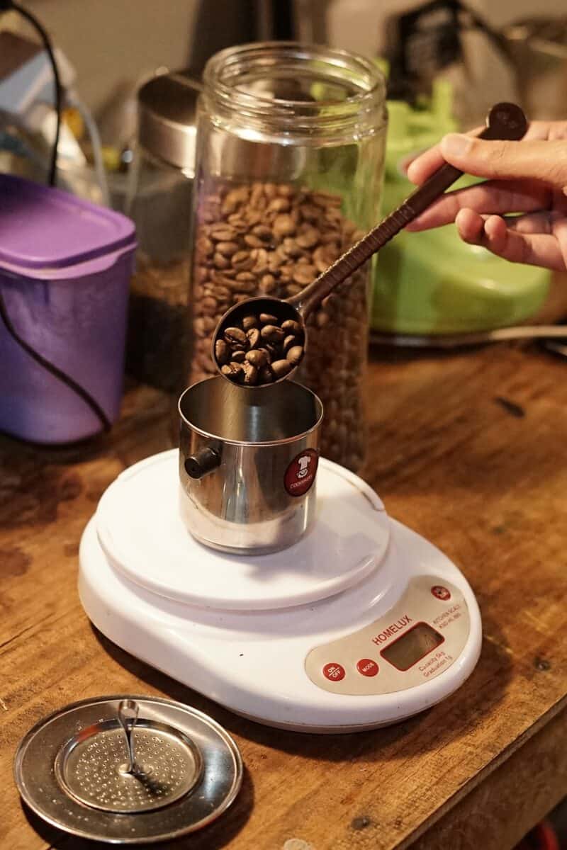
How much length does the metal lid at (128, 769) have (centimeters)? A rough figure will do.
approximately 10 cm
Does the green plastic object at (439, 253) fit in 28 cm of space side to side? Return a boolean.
true
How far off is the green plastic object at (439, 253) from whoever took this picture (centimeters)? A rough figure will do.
approximately 107 cm
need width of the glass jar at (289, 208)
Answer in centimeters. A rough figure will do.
approximately 10 cm
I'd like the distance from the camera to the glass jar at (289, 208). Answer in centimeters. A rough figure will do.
approximately 89 cm
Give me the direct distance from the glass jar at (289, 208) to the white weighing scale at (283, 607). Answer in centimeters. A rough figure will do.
approximately 23 cm
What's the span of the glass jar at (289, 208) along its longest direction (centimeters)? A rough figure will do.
approximately 23 cm
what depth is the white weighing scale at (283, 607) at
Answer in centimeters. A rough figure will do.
approximately 78 cm
